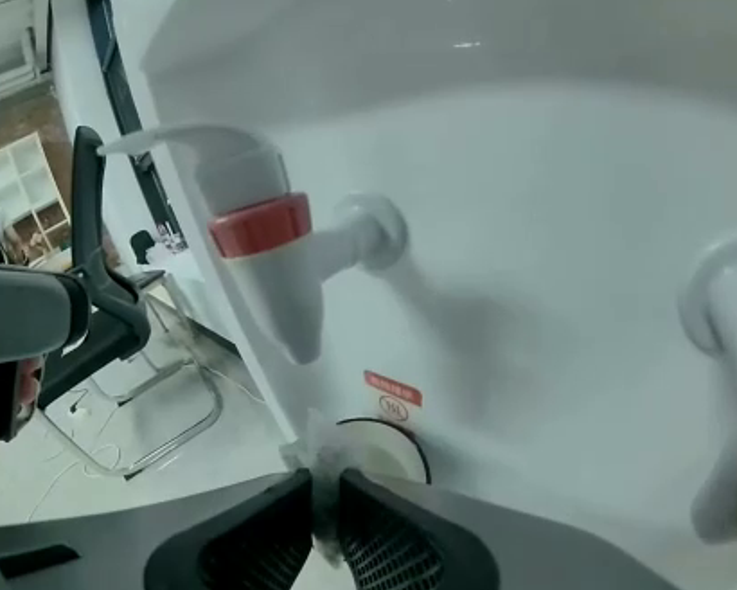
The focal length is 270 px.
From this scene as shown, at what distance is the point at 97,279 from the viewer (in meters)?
0.521

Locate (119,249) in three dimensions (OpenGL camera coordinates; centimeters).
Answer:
(-224.5, 51.3, -189.6)

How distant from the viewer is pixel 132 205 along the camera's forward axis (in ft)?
5.055

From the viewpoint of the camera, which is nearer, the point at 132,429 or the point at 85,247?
the point at 85,247

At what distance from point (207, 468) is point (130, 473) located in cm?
31.8

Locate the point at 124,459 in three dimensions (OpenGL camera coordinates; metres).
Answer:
(-0.895, -0.589, -0.643)

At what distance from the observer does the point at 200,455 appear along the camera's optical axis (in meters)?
0.682

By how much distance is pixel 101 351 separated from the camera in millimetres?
515

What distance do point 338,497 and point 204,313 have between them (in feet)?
4.338

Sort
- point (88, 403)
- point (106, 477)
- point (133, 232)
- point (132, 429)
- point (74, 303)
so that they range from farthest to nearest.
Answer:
point (133, 232) → point (88, 403) → point (132, 429) → point (106, 477) → point (74, 303)

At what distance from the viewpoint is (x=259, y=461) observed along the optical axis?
26.39 inches

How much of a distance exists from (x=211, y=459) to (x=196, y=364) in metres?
0.569

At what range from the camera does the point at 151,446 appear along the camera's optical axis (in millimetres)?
703

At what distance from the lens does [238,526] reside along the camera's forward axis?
0.161 ft

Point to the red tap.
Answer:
[257,229]

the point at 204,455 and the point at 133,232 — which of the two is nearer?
the point at 204,455

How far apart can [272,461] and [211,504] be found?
780mm

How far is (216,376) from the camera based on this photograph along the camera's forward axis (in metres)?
1.027
